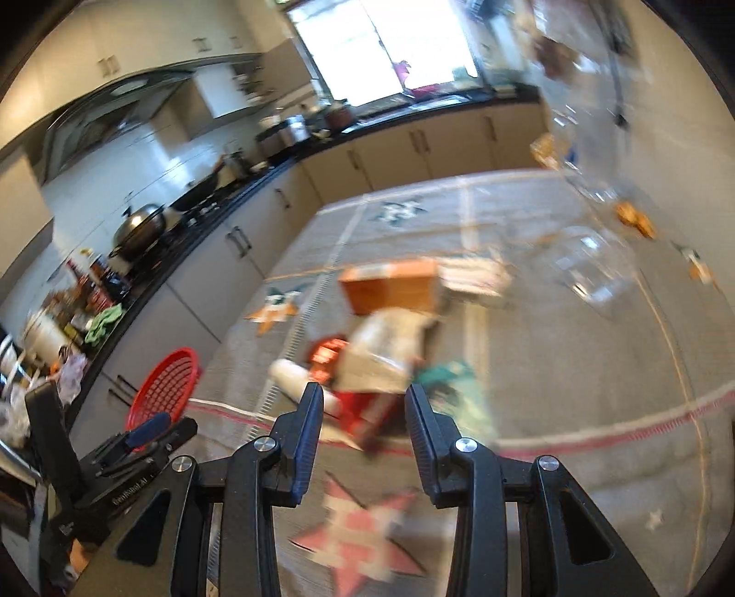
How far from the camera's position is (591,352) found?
179 mm

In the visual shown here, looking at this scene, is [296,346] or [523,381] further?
[296,346]

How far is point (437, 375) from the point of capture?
20.7 cm

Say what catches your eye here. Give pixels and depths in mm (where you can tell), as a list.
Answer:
- clear container (593,271)
- red wrapper (363,409): 192 mm
- bottle (294,374): 245 mm

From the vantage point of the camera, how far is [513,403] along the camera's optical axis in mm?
186

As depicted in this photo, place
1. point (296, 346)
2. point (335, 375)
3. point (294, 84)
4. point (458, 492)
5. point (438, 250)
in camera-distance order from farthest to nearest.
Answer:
point (294, 84)
point (438, 250)
point (296, 346)
point (335, 375)
point (458, 492)

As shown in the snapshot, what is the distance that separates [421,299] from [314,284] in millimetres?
186

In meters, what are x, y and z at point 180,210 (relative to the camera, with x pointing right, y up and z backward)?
(-0.944, 0.557, -1.163)

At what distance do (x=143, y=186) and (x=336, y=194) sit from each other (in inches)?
47.09

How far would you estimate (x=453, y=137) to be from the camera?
1195 mm

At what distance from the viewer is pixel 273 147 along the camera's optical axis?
4.791 feet

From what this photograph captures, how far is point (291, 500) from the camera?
0.062 m

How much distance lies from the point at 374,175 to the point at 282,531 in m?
1.662

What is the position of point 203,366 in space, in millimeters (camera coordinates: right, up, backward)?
(-601, -185, -931)

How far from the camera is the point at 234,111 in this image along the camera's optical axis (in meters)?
1.293

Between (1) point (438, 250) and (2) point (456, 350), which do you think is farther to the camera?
(1) point (438, 250)

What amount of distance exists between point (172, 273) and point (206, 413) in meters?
0.774

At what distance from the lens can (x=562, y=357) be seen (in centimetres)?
19.1
